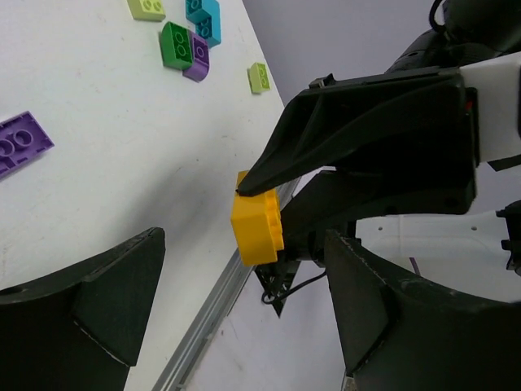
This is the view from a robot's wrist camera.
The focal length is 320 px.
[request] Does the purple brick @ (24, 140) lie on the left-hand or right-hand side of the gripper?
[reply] Left.
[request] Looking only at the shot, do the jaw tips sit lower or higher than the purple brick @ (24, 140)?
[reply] In the shot, the jaw tips appear lower than the purple brick @ (24, 140).
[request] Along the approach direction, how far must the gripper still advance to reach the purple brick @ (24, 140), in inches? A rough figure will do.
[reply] It's 4 inches.
